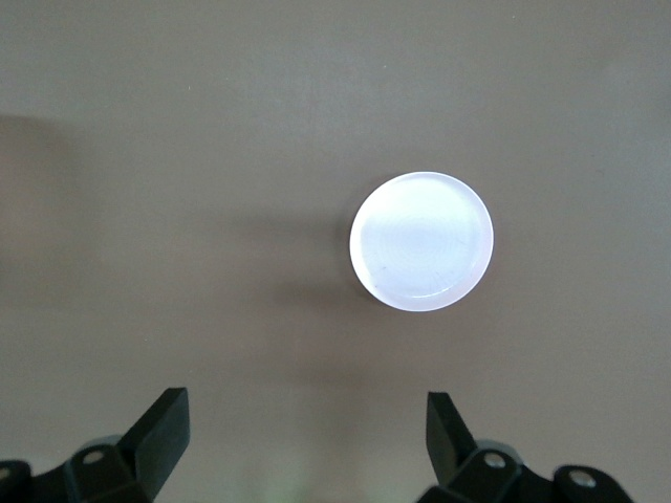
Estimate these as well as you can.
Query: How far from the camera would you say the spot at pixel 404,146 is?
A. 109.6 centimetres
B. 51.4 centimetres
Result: B
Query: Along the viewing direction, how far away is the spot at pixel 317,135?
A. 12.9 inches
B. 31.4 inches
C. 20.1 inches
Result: C
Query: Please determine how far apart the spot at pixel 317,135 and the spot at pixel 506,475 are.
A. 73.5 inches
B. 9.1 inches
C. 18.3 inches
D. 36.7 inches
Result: C
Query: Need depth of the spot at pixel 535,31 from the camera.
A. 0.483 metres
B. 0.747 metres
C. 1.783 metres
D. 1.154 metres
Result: A
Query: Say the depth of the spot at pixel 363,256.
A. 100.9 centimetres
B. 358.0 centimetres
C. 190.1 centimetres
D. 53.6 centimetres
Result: D
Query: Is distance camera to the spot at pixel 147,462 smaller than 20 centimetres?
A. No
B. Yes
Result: B
